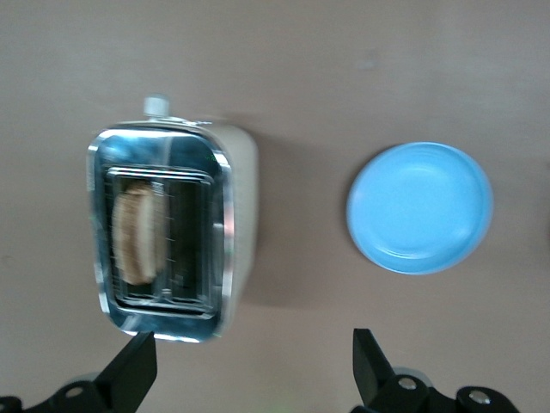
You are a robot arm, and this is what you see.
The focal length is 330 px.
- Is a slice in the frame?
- Yes
